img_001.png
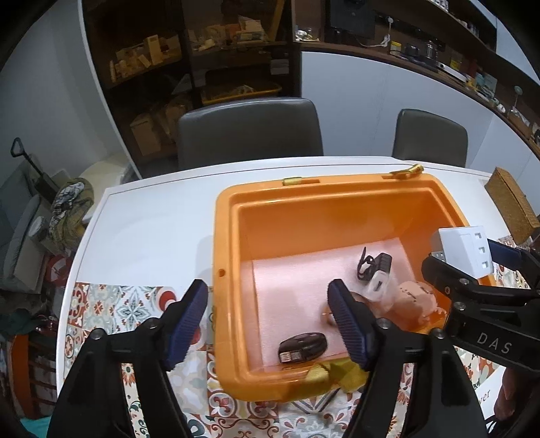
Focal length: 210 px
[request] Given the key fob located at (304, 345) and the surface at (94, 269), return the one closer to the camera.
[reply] The key fob located at (304, 345).
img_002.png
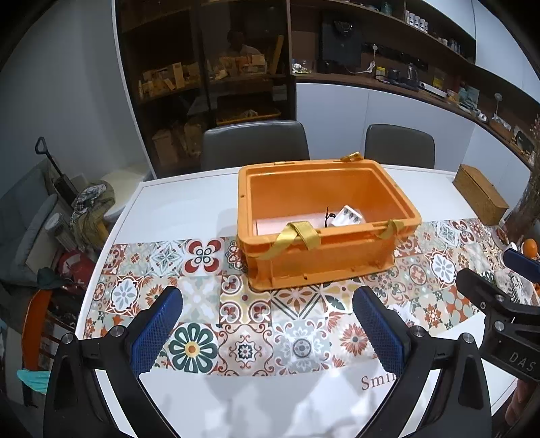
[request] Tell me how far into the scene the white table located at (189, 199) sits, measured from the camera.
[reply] 22.4 inches.
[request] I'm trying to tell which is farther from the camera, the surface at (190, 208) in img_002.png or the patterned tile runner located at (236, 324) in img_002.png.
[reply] The surface at (190, 208) in img_002.png.
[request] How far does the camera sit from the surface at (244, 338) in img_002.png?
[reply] 12.2 inches.
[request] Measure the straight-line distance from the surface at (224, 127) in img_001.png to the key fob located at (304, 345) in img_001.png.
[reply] 19.5 inches.
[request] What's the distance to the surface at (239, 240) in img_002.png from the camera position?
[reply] 10.7 inches.
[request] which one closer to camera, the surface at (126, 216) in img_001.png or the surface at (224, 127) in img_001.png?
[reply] The surface at (126, 216) in img_001.png.
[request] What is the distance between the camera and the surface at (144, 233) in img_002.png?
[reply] 19.2 inches.
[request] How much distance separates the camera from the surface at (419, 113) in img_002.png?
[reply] 34.3 inches.
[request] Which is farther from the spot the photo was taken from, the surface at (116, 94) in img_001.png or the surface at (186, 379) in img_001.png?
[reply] The surface at (116, 94) in img_001.png.
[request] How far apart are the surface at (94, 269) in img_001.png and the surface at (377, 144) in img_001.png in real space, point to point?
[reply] 47.6 inches.
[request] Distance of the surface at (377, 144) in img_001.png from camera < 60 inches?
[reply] Yes.
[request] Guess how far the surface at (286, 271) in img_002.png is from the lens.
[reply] 13.8 inches.
